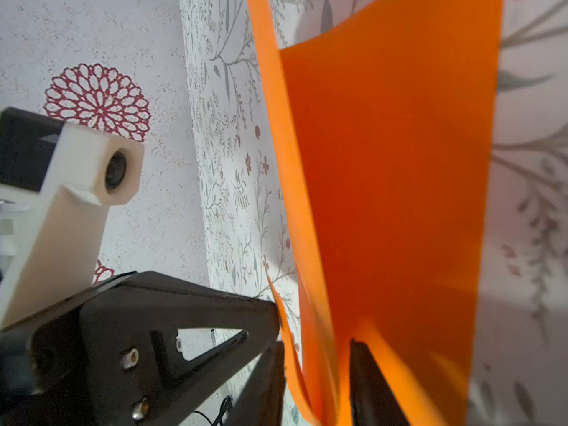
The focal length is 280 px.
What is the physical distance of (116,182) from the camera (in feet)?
0.480

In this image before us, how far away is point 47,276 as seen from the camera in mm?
138

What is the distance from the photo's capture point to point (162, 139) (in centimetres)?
64.3

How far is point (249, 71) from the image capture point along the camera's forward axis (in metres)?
0.209

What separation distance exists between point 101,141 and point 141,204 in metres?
0.565

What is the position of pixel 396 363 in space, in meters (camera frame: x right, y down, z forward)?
(0.038, 0.046, 0.091)

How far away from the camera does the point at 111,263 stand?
64.3 cm

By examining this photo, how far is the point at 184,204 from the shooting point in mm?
678

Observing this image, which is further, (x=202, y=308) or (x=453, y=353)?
(x=202, y=308)

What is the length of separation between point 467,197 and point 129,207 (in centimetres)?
68.4

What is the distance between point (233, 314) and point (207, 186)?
1.221ft

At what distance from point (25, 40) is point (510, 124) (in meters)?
0.757

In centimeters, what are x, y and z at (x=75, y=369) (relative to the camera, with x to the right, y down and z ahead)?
(-8.1, 5.8, 12.5)

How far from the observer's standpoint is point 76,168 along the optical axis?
0.129 metres

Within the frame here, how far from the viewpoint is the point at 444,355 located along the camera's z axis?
7.6 cm

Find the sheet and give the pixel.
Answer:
(387,170)

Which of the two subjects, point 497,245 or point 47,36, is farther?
point 47,36

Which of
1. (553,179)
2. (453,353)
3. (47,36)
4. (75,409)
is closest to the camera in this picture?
(553,179)
